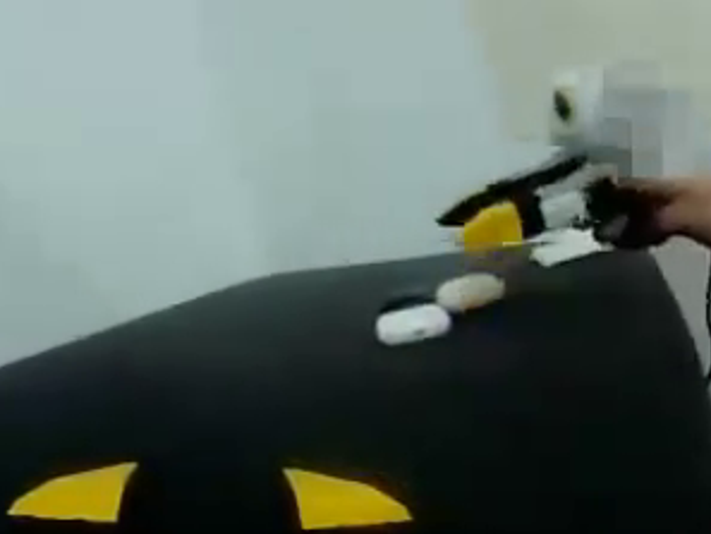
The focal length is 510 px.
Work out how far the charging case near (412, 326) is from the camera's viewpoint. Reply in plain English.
Somewhere near 0.394 m.
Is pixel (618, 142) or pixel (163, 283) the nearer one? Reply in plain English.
pixel (618, 142)
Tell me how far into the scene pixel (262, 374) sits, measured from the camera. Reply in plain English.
Close to 0.369 m.
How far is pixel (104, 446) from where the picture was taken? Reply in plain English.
Somewhere near 0.260 m.
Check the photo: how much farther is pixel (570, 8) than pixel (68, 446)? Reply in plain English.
Estimated 0.393 m.
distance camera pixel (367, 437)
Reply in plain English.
About 0.244 m from the camera.
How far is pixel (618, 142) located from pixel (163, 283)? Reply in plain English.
That's roughly 0.687 m.
